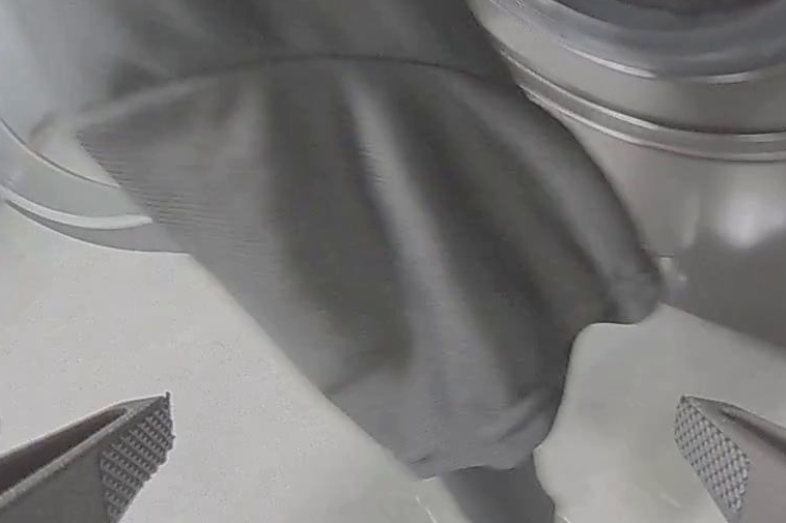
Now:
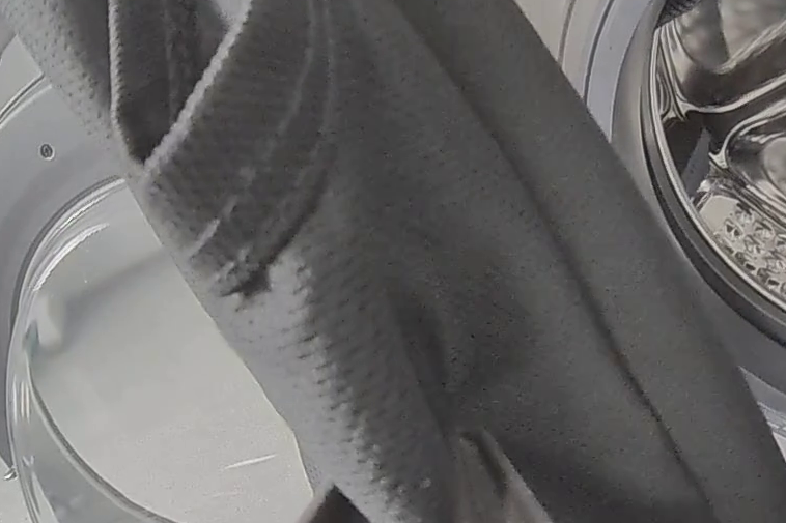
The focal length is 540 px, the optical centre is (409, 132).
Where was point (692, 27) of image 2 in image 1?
out of view
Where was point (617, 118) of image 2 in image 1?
out of view
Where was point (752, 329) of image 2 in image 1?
out of view
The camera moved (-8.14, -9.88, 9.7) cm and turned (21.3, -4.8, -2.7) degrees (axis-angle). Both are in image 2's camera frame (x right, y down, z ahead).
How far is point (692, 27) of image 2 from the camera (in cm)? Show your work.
Same point in image 1: out of view, so can't triangulate
Estimated depth: about 50.6 cm
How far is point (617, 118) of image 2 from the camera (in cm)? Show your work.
Same point in image 1: out of view, so can't triangulate
Estimated depth: about 28.2 cm
